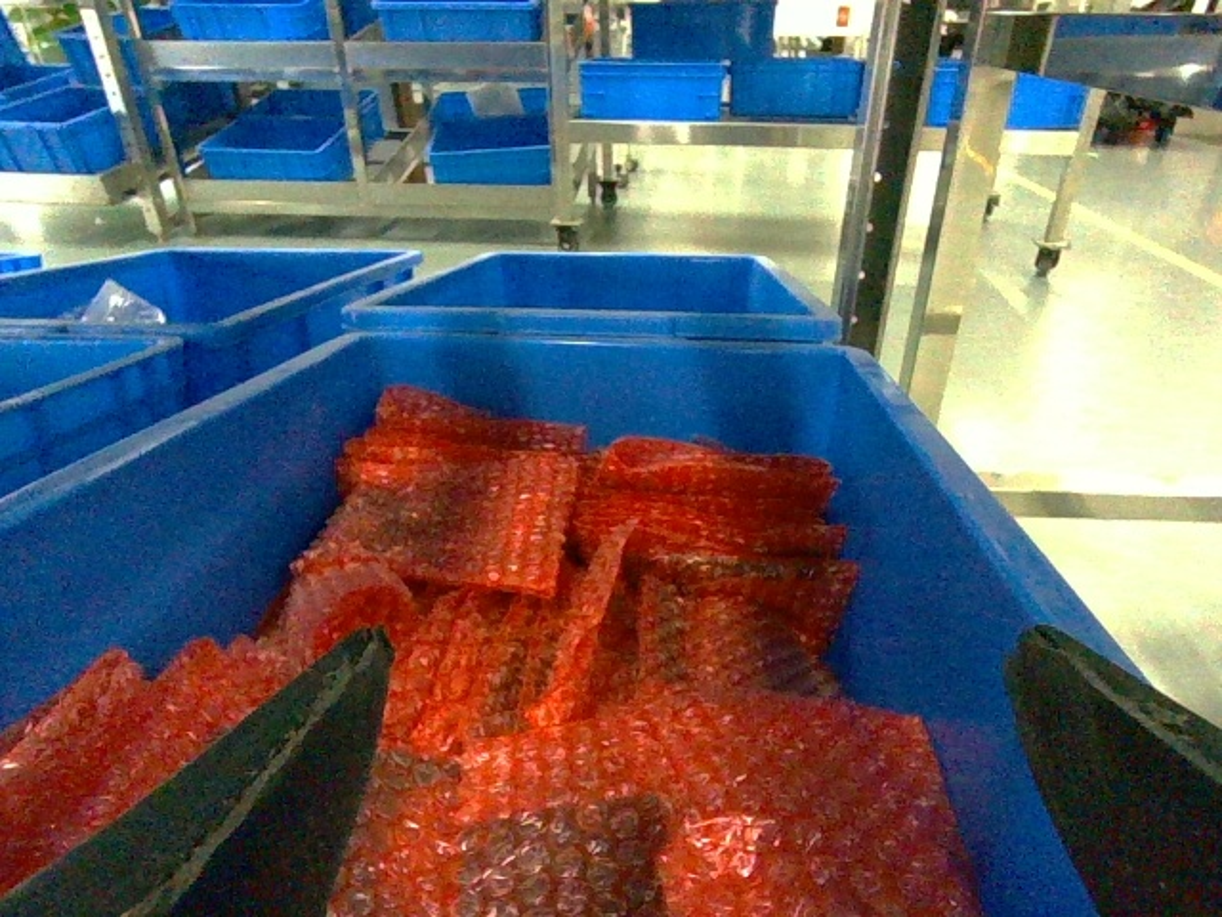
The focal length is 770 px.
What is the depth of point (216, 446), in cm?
35.3
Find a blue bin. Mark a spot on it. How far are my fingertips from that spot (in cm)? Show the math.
Where the fingertips would meet: at (691, 647), depth ≈ 10.1 cm
Blue bin: at (736, 297), depth ≈ 94.5 cm
Forward = object depth - fingertip depth = 94.5 - 10.1 = 84.4 cm
Right of the fingertips ≈ 13.0 cm
Down from the fingertips ≈ -24.3 cm
Distance = √(forward² + right² + down²) = √(84.4² + 13.0² + (-24.3)²) = 88.8 cm
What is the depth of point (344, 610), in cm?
31.6
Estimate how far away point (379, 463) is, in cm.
46.7
